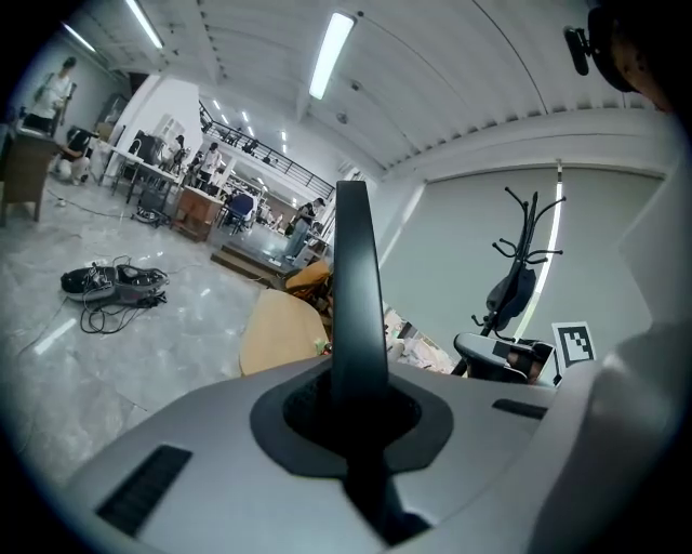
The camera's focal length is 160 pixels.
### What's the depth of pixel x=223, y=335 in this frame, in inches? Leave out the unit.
43.2

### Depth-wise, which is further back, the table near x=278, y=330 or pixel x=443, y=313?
pixel x=443, y=313

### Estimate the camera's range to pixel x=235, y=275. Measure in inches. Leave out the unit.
83.2

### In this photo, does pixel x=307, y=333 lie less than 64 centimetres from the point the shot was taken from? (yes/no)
No.

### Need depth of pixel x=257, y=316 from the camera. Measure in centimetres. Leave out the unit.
88.1

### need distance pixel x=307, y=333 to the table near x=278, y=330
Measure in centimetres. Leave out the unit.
20.4

